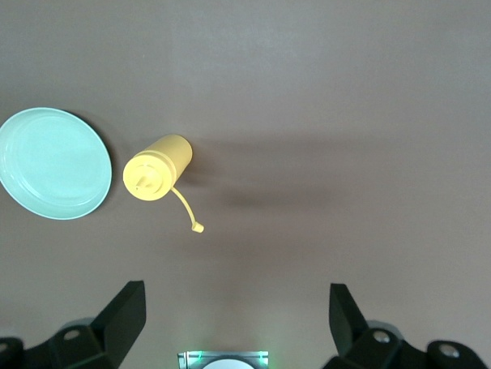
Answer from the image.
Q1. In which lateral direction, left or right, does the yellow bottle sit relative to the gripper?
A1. Hmm, left.

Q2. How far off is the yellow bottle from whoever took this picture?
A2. Close to 38.7cm.

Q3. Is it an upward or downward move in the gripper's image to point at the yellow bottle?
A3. Go up.

